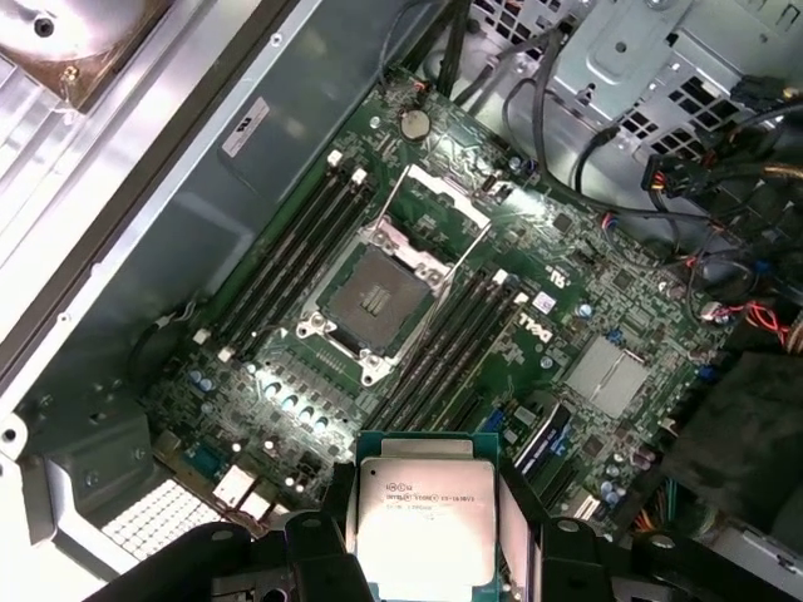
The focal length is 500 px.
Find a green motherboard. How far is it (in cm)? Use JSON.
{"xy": [419, 291], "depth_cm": 33.9}
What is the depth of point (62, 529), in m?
0.20
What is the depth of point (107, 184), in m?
0.36
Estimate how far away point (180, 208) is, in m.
0.23
